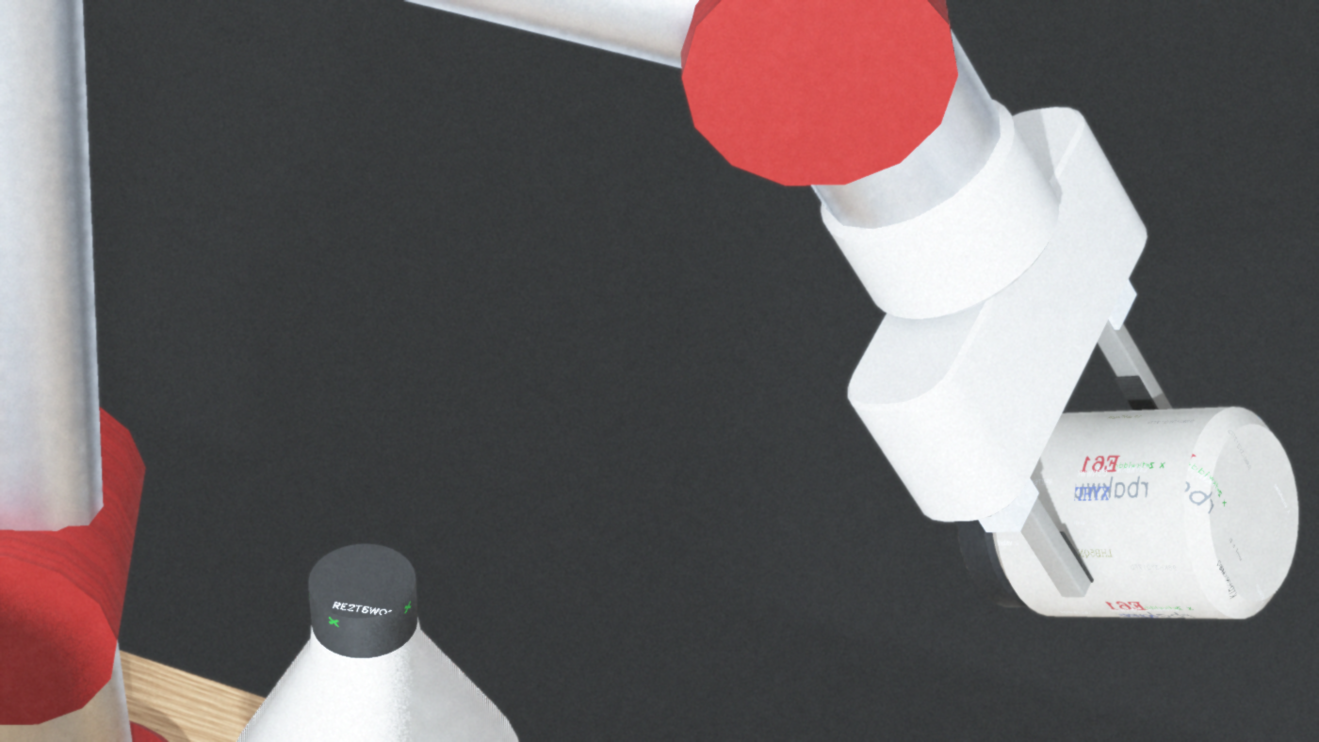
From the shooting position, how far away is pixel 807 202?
2518 millimetres

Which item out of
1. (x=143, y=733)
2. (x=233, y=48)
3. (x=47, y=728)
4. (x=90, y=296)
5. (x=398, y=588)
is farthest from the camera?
(x=233, y=48)

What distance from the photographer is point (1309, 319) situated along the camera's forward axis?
2408 millimetres

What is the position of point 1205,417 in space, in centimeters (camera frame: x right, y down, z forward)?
(18.4, 1.6, 102.1)

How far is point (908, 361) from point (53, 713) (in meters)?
0.326

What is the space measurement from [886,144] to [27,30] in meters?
0.258

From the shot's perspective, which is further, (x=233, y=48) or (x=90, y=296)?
(x=233, y=48)

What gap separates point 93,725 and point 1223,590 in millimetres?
403

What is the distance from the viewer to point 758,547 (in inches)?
86.48

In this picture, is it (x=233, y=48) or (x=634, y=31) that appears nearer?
(x=634, y=31)

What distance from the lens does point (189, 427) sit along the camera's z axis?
2290 mm

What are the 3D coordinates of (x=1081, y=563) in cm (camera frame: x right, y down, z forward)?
(14.3, 6.5, 102.6)

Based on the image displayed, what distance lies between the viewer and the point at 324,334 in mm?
2376

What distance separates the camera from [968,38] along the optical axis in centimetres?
271.0

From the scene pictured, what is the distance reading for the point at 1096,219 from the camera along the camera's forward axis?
1.013 m

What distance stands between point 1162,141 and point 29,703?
1.705 m

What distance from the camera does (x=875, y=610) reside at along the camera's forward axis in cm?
214.8

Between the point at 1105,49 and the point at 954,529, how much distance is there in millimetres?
656

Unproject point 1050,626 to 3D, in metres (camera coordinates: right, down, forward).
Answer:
(0.276, 0.181, 2.138)

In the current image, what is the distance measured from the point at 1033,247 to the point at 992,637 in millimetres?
1196

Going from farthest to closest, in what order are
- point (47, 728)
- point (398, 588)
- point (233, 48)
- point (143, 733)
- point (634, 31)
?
1. point (233, 48)
2. point (143, 733)
3. point (47, 728)
4. point (634, 31)
5. point (398, 588)

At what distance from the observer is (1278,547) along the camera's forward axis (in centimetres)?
103.7
